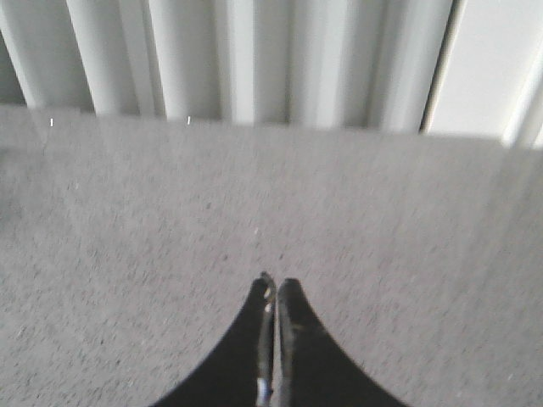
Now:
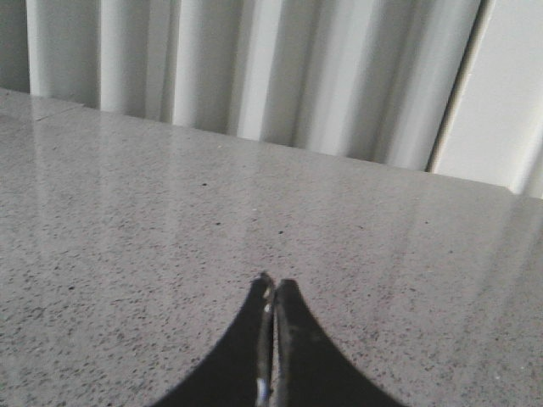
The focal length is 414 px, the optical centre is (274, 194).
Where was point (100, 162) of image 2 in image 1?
[111, 194]
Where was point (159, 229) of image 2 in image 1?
[177, 273]
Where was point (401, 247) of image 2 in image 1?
[391, 249]
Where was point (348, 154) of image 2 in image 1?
[342, 122]
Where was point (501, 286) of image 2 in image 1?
[478, 280]
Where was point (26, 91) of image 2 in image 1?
[23, 104]
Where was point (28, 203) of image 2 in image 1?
[62, 265]
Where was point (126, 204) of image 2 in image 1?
[144, 248]
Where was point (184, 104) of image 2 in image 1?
[175, 98]
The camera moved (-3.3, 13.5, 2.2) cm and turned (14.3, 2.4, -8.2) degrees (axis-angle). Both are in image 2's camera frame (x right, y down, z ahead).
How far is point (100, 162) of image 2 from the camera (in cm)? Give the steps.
Same point in image 1: (111, 194)
Lens distortion: small
Corrected for the turn = (111, 194) rotated by (-14.3, -2.4, 8.2) degrees = (80, 274)
Disparity in y = 274 - 162 = 112 px
Pixels from centre = 274 - 194 = 80 px
Depth = (focal length × move down - pixels from centre × move ahead) / disparity = (414 × 13.5 - 80 × 2.2) / 112 = (5589 - 176) / 112 = 5413 / 112 = 48.3 cm
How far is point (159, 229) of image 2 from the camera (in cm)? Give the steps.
Same point in image 1: (177, 273)
Lens distortion: small
Corrected for the turn = (177, 273) rotated by (-14.3, -2.4, 8.2) degrees = (131, 371)
Disparity in y = 371 - 229 = 142 px
Pixels from centre = 371 - 194 = 177 px
Depth = (focal length × move down - pixels from centre × move ahead) / disparity = (414 × 13.5 - 177 × 2.2) / 142 = (5589 - 389.4) / 142 = 5199.6 / 142 = 36.6 cm
